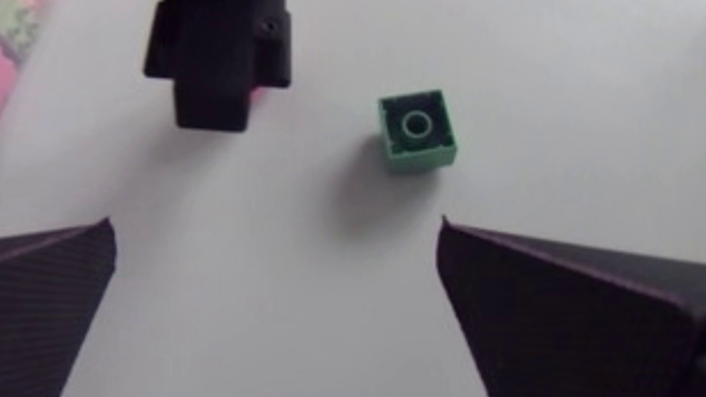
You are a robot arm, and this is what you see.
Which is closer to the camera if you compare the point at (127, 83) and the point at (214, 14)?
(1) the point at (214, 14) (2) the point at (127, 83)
(1) the point at (214, 14)
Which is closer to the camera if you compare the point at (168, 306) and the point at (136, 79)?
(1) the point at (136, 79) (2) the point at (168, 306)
(2) the point at (168, 306)
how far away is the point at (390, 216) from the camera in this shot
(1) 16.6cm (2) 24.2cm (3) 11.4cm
(2) 24.2cm
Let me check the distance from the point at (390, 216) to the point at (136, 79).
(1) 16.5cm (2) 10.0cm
(1) 16.5cm
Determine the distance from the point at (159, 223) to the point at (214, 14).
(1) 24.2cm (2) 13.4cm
(2) 13.4cm
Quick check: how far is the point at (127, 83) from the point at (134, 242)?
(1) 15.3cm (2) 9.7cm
(2) 9.7cm
